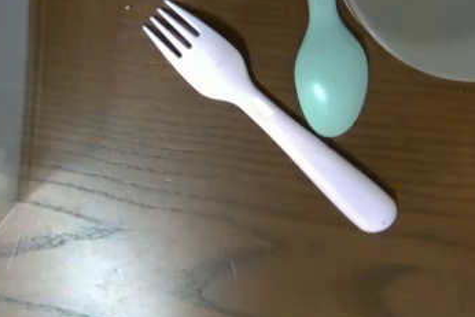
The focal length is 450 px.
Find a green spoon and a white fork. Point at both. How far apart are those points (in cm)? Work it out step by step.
Green spoon: at (330, 62), depth ≈ 20.3 cm
White fork: at (207, 62), depth ≈ 20.5 cm
Difference across the image ≈ 5.6 cm
Depth difference = 20.5 - 20.3 = 0.2 cm
Straight-line distance = sqrt(difference across the image^2 + depth difference^2) = sqrt(5.6^2 + 0.2^2) = 5.6 cm
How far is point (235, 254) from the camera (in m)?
0.248
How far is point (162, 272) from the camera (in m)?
0.254
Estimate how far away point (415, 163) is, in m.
0.226
